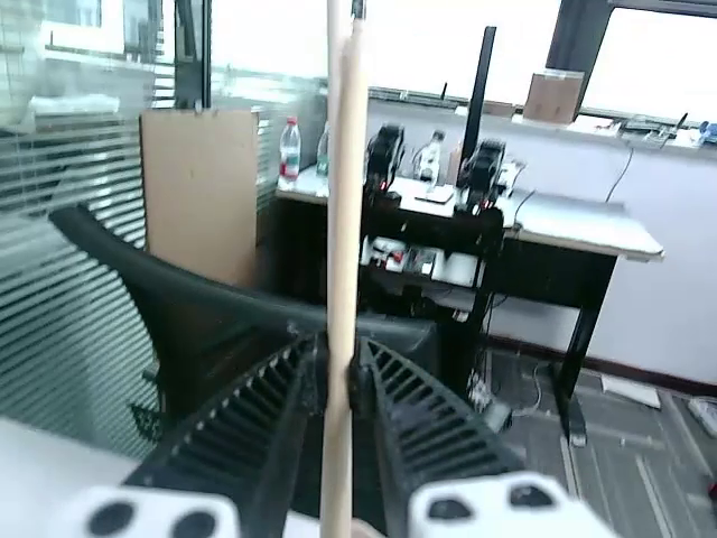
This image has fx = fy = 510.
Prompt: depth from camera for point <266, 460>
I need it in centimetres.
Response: 8.8 centimetres, roughly.

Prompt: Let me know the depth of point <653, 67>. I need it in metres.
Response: That's 1.907 metres.

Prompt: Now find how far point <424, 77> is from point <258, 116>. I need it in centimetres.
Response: Approximately 99.6 centimetres.

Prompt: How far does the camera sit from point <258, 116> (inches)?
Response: About 53.1 inches from the camera.

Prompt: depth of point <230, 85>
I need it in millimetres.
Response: 1240 millimetres, roughly.

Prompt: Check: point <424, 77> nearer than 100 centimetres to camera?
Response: no

